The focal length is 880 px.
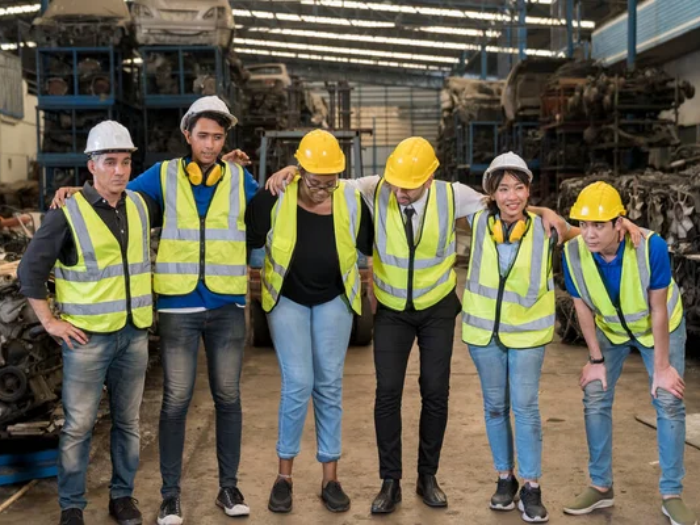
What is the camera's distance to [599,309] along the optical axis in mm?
4224

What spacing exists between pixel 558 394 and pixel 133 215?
13.8 feet

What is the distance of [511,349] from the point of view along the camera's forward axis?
165 inches

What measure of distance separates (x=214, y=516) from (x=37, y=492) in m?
1.07

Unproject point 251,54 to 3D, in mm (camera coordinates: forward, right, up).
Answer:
(38429, -4291, 9070)

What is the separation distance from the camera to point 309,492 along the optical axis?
187 inches

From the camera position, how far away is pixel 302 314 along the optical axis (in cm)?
425

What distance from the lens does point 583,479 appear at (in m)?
4.93

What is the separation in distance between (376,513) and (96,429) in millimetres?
2454

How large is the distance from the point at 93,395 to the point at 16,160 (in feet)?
83.0

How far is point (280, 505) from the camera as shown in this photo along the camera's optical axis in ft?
14.5

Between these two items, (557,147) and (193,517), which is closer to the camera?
(193,517)

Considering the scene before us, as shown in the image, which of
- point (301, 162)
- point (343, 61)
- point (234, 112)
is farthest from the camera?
point (343, 61)

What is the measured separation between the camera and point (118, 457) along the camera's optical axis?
13.7ft

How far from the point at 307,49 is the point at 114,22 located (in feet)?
79.2

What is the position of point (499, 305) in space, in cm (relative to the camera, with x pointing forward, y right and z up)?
(420, 71, -20)

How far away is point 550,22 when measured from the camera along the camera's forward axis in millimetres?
25439

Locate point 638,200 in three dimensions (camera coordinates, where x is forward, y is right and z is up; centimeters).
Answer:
(885, 291, 63)

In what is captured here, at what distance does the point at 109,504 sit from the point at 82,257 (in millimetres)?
1320

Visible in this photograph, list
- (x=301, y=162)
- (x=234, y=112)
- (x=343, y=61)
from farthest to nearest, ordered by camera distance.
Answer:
(x=343, y=61)
(x=234, y=112)
(x=301, y=162)

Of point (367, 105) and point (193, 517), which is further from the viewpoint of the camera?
point (367, 105)

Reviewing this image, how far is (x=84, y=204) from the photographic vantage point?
3955 millimetres

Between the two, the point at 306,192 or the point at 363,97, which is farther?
the point at 363,97
